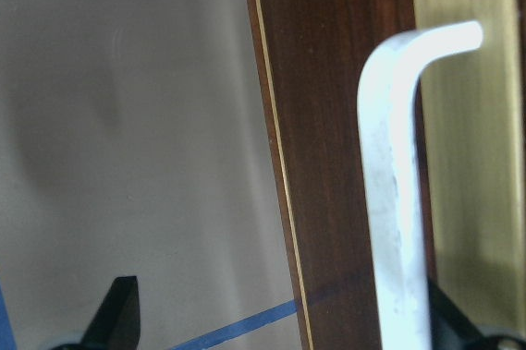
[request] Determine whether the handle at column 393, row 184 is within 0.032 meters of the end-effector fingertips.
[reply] no
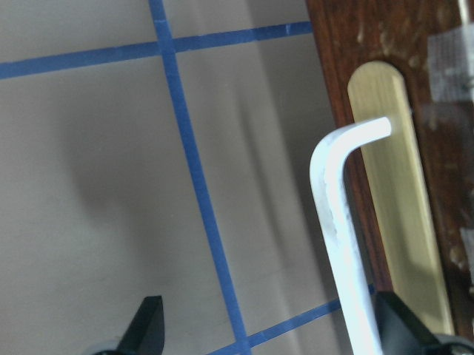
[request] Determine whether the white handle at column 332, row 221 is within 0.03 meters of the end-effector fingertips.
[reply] no
